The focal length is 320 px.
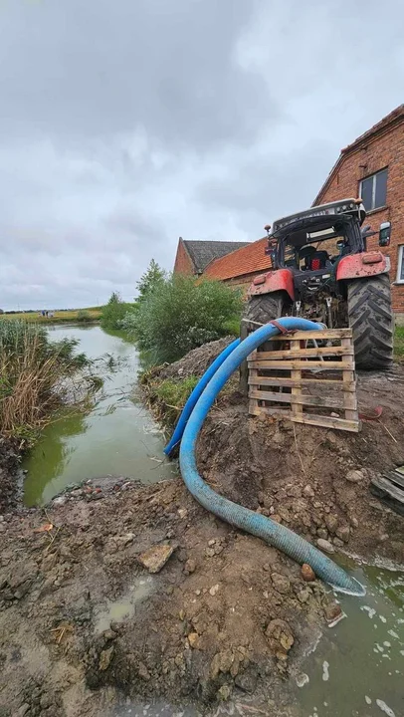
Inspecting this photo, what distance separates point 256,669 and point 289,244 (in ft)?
16.6

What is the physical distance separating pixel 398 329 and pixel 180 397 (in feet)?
24.7

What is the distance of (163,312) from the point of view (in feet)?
33.0

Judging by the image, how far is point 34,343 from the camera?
6.47 meters

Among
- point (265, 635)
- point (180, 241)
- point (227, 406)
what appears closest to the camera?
point (265, 635)

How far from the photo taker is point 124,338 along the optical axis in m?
23.2

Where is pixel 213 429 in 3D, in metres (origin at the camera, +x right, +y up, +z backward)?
(0.13, -0.81, -3.59)

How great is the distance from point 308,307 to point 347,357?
6.94 feet

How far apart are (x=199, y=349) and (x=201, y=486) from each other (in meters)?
5.73

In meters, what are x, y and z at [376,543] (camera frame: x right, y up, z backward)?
(1.26, -1.33, -2.27)

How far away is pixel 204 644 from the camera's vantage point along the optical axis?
1.66 metres

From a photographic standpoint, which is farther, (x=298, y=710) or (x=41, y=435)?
(x=41, y=435)

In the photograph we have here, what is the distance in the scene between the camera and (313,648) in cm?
165

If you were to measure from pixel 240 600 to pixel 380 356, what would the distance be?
10.6 ft

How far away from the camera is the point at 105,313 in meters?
33.4

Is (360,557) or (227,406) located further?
(227,406)

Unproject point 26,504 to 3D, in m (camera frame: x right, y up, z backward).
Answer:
(-2.05, -1.70, -3.68)

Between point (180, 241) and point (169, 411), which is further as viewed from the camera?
point (180, 241)

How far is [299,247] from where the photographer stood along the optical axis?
5191 millimetres

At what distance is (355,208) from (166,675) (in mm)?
5069

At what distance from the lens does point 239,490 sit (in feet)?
8.90

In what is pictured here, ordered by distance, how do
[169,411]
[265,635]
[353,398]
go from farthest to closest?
[169,411]
[353,398]
[265,635]

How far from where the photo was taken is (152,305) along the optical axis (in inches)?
416
